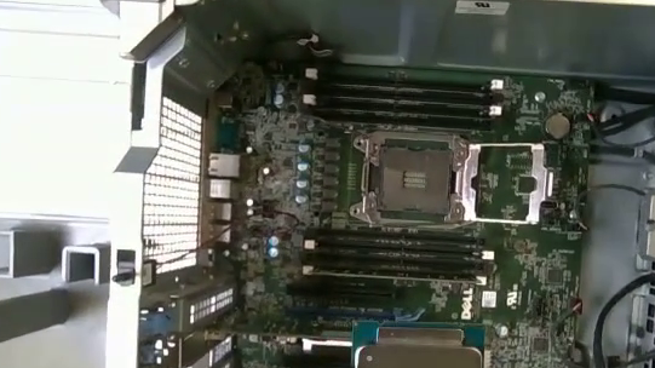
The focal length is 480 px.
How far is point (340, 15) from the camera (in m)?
0.293
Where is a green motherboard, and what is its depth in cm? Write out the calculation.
Location: (409, 196)
Edge pixels: (234, 245), (580, 240)
Span in the image = √((580 - 234)² + (245 - 240)²) = 346 px
True span ≈ 28.8 cm
Depth = focal length × true span / span in the image = 480 × 28.8 / 346 = 40.0 cm
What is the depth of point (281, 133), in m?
0.394
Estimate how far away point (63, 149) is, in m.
0.419
